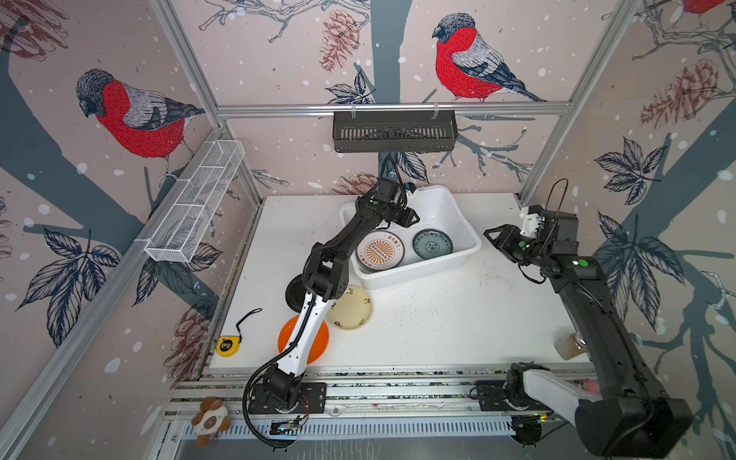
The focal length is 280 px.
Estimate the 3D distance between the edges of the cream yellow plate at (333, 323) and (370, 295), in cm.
14.7
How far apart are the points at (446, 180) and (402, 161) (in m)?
0.217
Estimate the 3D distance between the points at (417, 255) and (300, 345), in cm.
52.3
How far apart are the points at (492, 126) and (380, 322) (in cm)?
79.7
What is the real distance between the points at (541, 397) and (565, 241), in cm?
33.1
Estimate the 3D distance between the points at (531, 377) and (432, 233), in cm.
57.7
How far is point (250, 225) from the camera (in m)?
1.206
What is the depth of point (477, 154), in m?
1.123
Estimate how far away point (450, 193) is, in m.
1.047
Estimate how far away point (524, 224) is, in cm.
68.2
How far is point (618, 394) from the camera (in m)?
0.390
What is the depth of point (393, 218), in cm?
91.5
